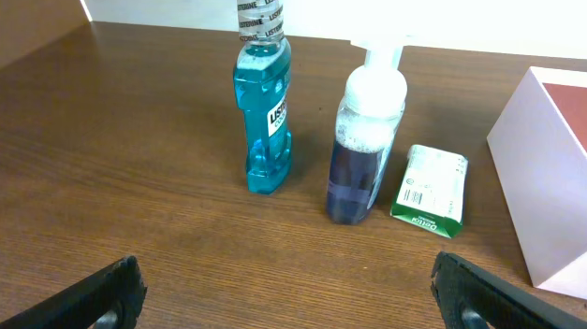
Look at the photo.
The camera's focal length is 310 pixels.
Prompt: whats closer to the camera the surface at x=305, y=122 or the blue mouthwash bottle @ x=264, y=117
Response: blue mouthwash bottle @ x=264, y=117

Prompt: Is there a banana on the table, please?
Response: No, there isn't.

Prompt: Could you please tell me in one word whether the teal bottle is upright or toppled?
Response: Upright

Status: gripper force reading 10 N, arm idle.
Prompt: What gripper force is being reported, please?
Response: 10 N

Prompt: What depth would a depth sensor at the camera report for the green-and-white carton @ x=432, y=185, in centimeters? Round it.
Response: 27

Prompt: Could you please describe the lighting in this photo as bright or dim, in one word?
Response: Bright

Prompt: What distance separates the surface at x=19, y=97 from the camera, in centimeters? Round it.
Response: 42

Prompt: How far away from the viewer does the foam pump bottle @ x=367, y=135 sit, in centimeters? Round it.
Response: 21

